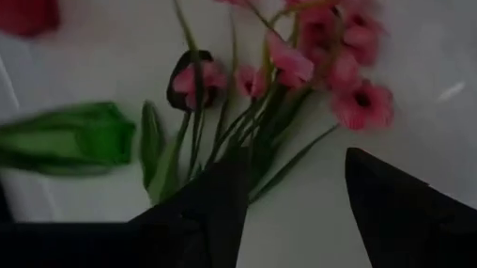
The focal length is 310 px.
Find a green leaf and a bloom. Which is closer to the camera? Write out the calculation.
Green leaf: pixel (152, 133), depth ≈ 24.9 cm
Bloom: pixel (362, 106), depth ≈ 18.8 cm
Depths: 18.8 < 24.9
Closer to the camera: bloom
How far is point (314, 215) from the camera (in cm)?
21.3
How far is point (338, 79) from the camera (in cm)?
18.7
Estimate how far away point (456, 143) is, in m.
0.18
